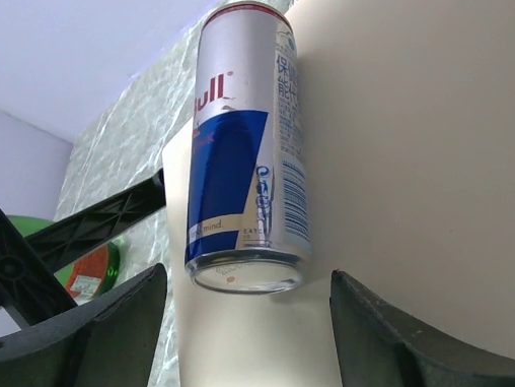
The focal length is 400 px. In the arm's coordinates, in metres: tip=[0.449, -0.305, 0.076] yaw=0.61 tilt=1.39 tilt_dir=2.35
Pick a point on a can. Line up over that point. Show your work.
Can: pixel (247, 237)
Going straight down, the gripper lands at: (247, 277)
Error right in the picture: about 0.014 m
Error up in the picture: about 0.007 m
Picture right, in the arm's axes = (cos(yaw), sin(yaw)) = (cos(0.61), sin(0.61)) = (0.820, 0.573)
Picture up, in the arm's axes = (-sin(yaw), cos(yaw)) = (-0.573, 0.820)
Move = error right * picture right + error up * picture up = 0.014 * (0.820, 0.573) + 0.007 * (-0.573, 0.820) = (0.007, 0.014) m
Goal = tip + move = (0.449, -0.305) + (0.007, 0.014) = (0.456, -0.291) m
Length of the move = sqrt(0.007^2 + 0.014^2) = 0.016 m
Lined up before moving (within 0.02 m)? 0.016 < 0.02, so yes
